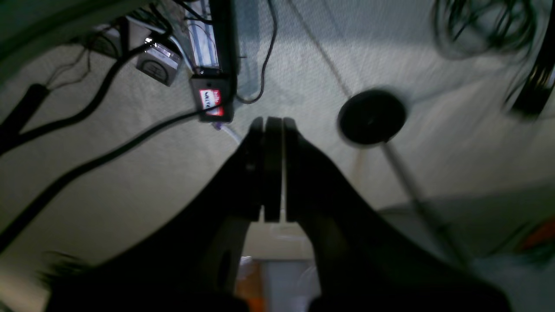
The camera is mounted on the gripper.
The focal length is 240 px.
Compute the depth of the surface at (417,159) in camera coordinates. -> 43.9 centimeters.
